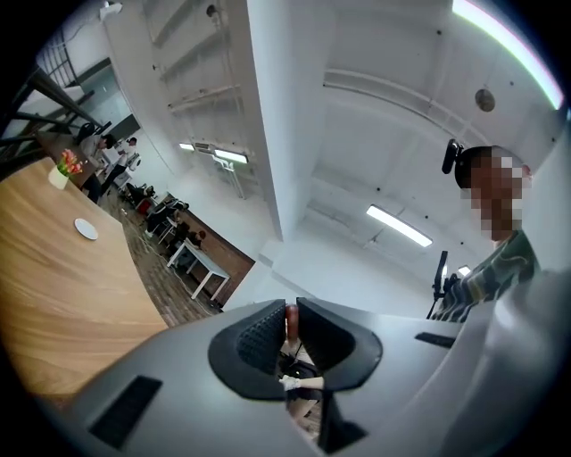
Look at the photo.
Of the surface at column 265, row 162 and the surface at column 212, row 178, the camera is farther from the surface at column 212, row 178.
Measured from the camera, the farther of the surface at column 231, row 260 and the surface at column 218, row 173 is the surface at column 218, row 173.
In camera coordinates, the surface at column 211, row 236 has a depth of 3.57 m.
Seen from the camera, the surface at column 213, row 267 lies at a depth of 2.72 m.
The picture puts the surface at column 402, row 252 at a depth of 2.57 m.
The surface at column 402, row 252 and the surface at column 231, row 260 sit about 4.19 m from each other.
